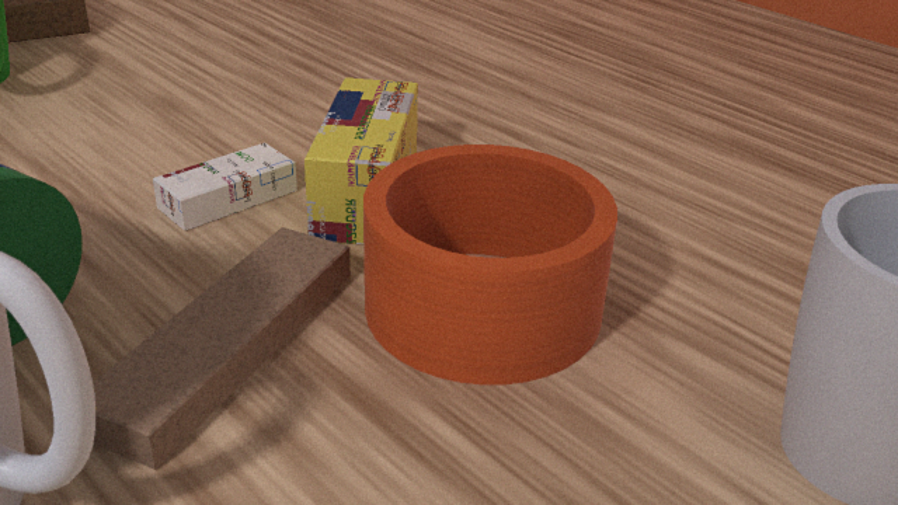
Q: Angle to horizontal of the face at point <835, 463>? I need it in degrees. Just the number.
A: 83
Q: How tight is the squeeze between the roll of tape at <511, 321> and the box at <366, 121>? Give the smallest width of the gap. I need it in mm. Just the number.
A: 10
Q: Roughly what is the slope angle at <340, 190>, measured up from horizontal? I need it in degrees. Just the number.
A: 90
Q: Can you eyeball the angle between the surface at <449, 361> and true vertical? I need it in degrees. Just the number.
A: 0
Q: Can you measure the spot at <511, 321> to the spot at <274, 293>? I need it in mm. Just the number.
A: 90
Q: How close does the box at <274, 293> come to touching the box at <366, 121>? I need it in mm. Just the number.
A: 15
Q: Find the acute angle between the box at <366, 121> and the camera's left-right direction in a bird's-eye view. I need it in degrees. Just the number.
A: 84
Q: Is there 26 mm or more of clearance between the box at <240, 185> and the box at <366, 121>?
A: No.
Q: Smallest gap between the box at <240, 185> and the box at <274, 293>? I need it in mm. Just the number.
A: 43
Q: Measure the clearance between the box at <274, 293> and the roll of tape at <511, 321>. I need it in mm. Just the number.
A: 10
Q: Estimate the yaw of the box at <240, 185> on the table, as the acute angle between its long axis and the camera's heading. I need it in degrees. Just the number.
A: 47
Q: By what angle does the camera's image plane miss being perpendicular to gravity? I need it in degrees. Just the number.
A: 57
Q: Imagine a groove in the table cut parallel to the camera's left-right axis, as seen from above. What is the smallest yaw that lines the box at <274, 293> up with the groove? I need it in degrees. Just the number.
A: 65
